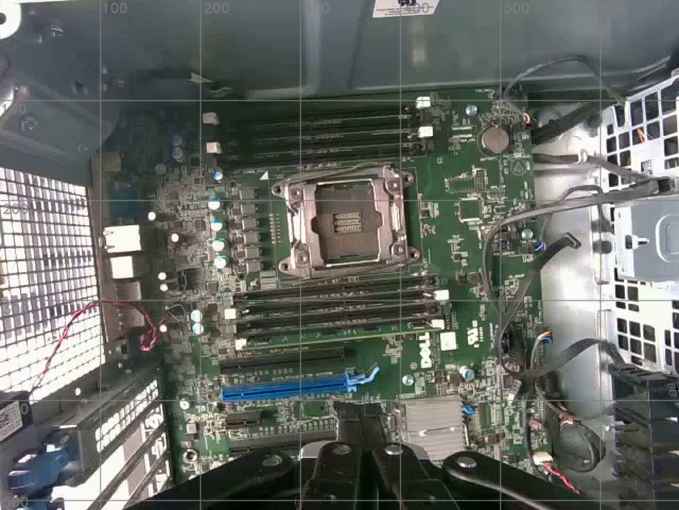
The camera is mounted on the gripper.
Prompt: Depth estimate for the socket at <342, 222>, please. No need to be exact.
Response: 305 mm

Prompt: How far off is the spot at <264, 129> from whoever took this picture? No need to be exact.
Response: 303 mm

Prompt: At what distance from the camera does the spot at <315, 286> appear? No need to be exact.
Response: 308 mm

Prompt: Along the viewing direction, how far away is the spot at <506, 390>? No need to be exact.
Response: 316 mm

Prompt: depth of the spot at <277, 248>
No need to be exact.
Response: 306 mm

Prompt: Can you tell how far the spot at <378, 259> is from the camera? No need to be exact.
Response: 308 mm

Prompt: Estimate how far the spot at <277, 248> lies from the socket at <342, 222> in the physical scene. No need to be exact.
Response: 51 mm

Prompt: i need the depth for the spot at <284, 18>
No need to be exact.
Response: 212 mm

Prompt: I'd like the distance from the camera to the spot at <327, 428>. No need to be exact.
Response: 313 mm

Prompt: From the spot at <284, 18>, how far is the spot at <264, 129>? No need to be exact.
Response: 99 mm

